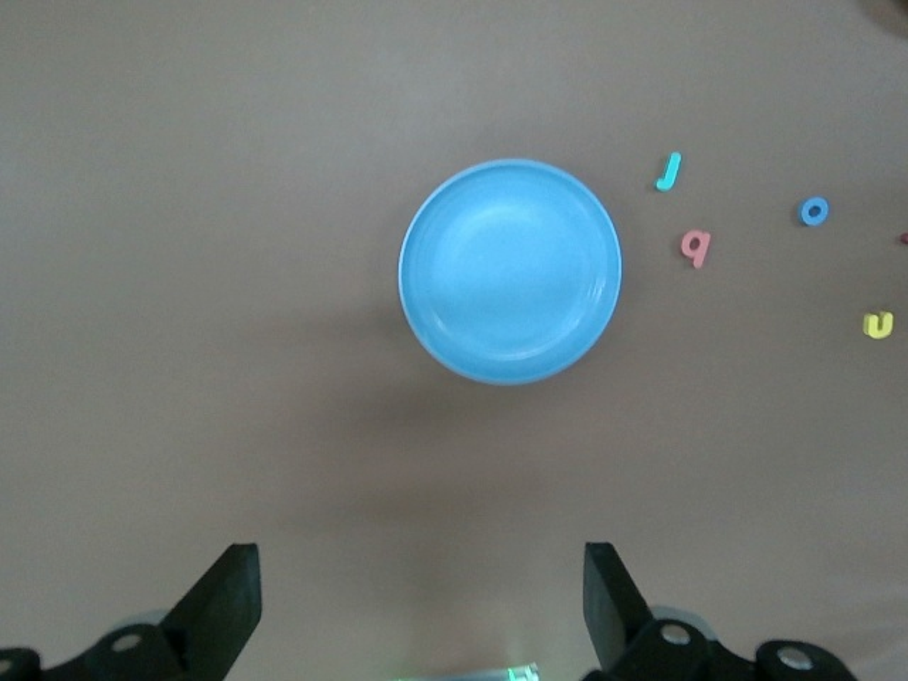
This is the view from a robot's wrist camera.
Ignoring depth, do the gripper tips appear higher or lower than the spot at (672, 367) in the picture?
lower
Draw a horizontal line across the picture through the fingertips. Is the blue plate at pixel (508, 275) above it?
yes
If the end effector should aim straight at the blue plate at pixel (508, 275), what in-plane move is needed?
56mm right, then 97mm up
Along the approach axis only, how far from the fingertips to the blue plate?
351mm
